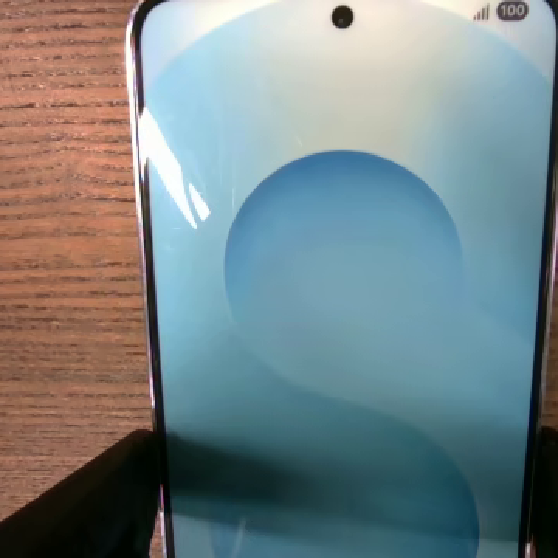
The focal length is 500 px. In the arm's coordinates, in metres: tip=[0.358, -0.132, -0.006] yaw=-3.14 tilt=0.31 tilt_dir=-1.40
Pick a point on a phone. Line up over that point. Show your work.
Phone: pixel (349, 123)
Spot straight below the gripper: (340, 458)
Gap right in the picture ~ 0.001 m
Gap up in the picture ~ 0.061 m
Picture right, in the arm's axes = (cos(yaw), sin(yaw)) = (cos(-3.14), sin(-3.14)) = (-1.000, -0.002)
Picture up, in the arm's axes = (-sin(yaw), cos(yaw)) = (0.002, -1.000)
Move = gap right * picture right + gap up * picture up = 0.001 * (-1.000, -0.002) + 0.061 * (0.002, -1.000) = (-0.001, -0.061) m
Target = tip + move = (0.358, -0.132) + (-0.001, -0.061) = (0.357, -0.193) m
Distance to move = sqrt((-0.001)**2 + (-0.061)**2) = 0.061 m
Lined up to begin with (within 0.02 m)? 0.061 >= 0.02, so no
